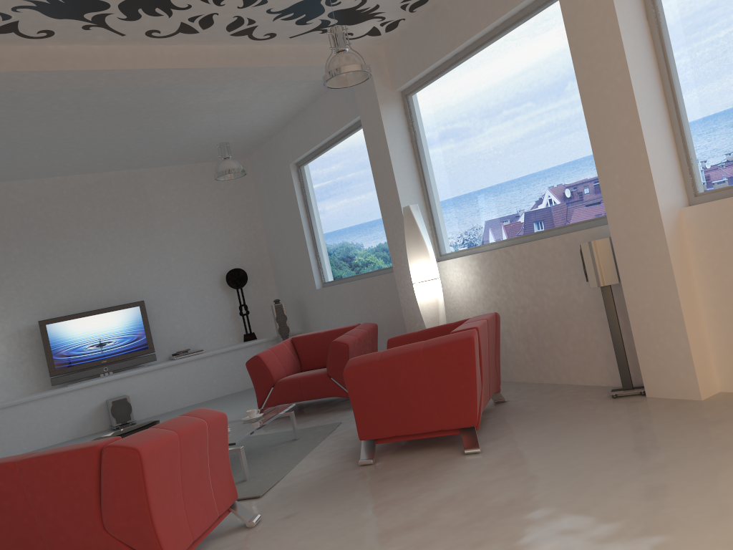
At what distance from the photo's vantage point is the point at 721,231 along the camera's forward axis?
387 cm

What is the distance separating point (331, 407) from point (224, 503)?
9.87 feet

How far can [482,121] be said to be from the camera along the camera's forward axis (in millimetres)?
5656

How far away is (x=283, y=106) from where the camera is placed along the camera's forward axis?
7874 mm

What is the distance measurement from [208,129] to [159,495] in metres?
6.16

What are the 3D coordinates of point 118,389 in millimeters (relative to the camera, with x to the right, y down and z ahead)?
(-3269, 1514, 8366)

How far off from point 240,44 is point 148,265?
455 centimetres

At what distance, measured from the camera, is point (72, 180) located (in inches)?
352

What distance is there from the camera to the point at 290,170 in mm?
8943

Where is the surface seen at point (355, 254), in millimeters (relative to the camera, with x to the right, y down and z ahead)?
(-141, -259, 8065)

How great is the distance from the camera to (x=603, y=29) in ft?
13.4

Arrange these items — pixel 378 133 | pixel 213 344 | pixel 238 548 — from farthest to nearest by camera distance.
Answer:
pixel 213 344
pixel 378 133
pixel 238 548

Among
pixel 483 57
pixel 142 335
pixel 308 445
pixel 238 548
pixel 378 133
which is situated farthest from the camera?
pixel 142 335

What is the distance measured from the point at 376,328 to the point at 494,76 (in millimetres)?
2833

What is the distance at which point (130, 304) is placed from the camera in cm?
890

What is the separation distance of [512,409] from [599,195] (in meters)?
1.73

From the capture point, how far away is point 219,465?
342cm

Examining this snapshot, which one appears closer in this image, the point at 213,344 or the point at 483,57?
the point at 483,57

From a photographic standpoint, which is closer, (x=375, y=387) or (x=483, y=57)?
(x=375, y=387)

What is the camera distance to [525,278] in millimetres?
5374

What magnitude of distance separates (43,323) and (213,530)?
5938 millimetres

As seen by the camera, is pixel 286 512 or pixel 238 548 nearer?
pixel 238 548

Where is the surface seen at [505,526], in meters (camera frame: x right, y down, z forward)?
(0.60, 1.10, 2.77)
